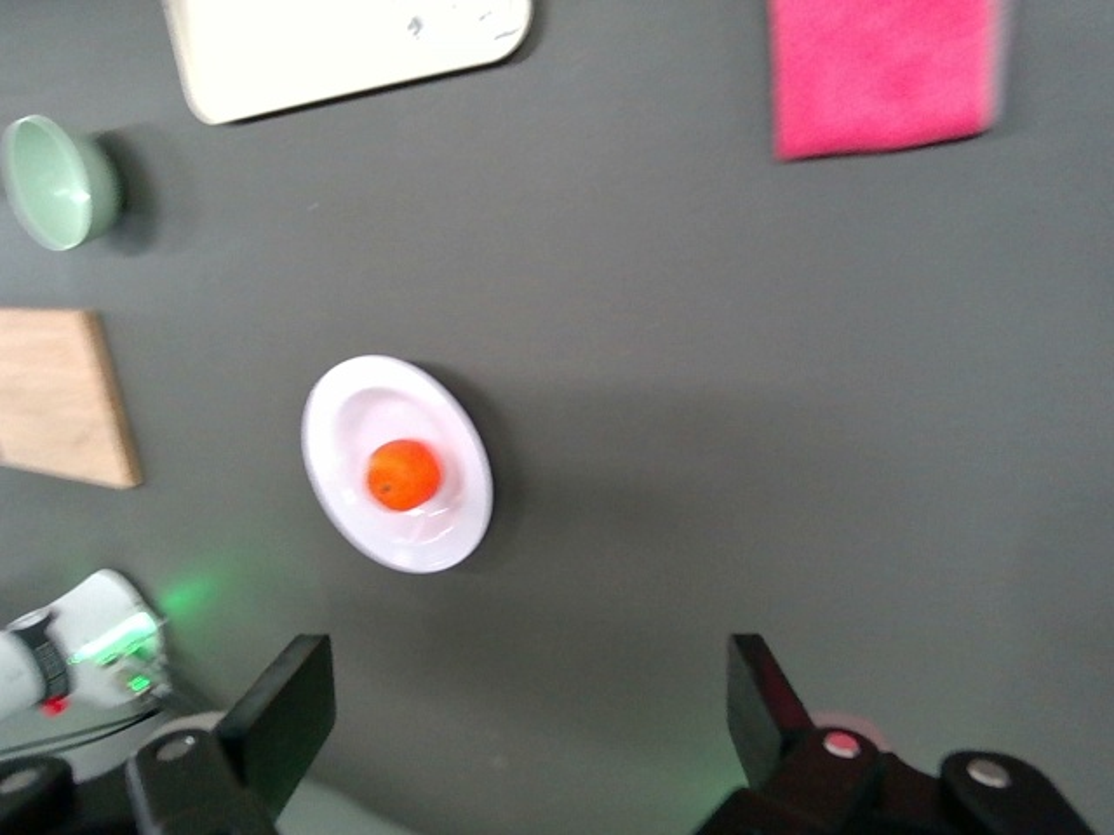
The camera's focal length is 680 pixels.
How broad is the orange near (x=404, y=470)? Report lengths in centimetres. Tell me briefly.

6.8cm or so.

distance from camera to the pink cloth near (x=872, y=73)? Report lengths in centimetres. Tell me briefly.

It's about 39.4cm away.

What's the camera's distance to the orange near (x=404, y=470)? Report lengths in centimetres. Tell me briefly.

61.1cm, roughly.

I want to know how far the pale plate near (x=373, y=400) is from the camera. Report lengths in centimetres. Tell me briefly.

65.3cm.

